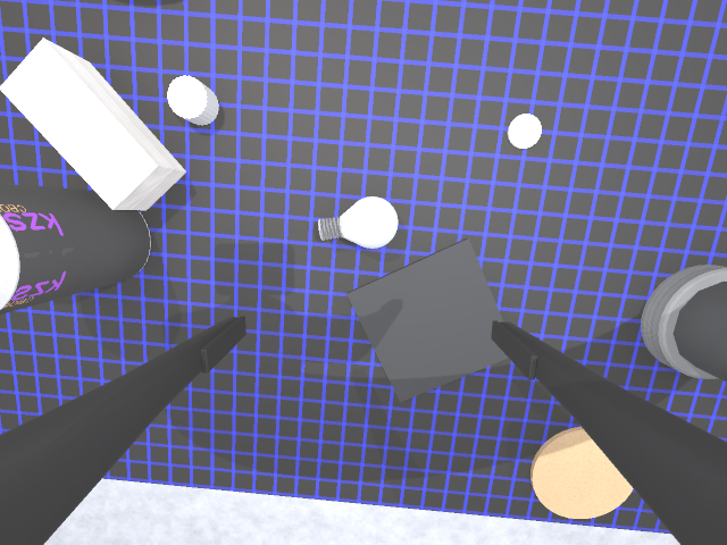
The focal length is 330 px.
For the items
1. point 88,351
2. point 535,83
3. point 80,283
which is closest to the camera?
point 80,283

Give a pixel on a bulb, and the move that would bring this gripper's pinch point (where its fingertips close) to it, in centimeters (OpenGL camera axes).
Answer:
(362, 224), offset (-0.2, 5.7, -8.4)

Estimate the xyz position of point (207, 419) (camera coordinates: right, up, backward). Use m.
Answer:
(-0.143, -0.134, -0.300)

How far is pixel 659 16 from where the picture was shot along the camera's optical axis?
232mm

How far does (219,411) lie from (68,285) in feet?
0.524

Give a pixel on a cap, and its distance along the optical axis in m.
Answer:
(192, 100), 0.233 m

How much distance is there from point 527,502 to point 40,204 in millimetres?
438

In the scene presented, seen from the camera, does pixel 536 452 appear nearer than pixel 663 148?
No

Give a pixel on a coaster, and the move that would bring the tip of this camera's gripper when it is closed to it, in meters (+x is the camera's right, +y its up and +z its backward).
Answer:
[577, 477], offset (0.191, -0.161, -0.152)

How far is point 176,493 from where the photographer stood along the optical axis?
1.304 metres

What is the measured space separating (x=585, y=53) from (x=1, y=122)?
1.464ft

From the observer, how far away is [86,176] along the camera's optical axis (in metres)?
0.228

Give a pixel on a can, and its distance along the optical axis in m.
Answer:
(64, 244), 0.192 m

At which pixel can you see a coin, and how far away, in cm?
(524, 131), 24.6 cm

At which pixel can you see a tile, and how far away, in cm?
[431, 320], 27.2 cm

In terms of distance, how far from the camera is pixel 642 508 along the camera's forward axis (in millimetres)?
304

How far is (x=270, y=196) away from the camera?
0.859 ft

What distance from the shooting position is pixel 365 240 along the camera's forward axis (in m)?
0.233

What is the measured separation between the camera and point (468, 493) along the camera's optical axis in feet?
1.004

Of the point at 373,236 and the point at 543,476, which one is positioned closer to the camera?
the point at 373,236

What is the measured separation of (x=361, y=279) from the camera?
27.2 cm

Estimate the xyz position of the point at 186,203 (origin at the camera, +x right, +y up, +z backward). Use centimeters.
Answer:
(-14.2, 5.5, -26.5)

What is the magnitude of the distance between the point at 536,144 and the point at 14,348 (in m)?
0.474
